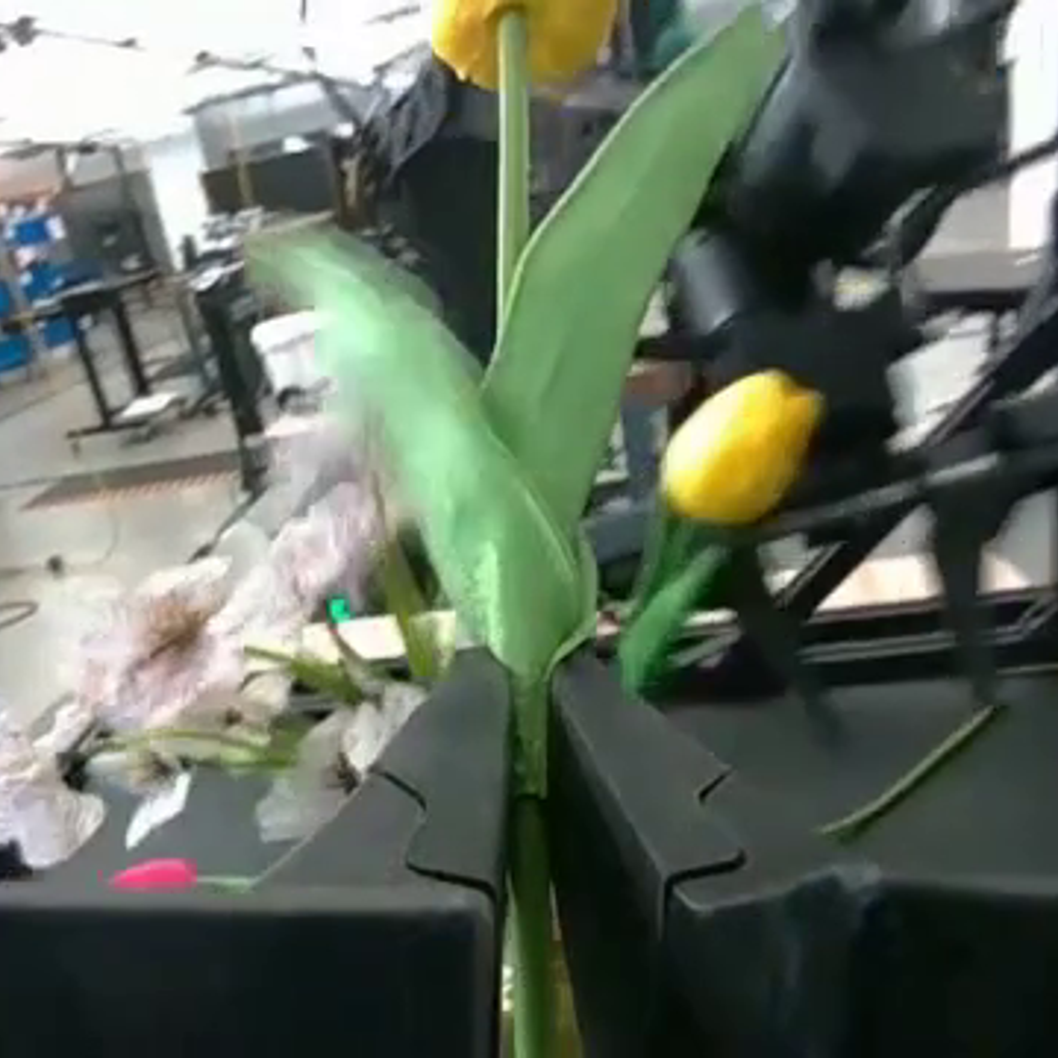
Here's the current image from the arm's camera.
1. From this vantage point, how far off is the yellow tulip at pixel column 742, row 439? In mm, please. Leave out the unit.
302
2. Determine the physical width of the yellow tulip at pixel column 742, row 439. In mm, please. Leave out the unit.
38
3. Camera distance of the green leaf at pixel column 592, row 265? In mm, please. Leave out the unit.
122
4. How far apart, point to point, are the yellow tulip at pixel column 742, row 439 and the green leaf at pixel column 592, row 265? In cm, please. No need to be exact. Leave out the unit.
20
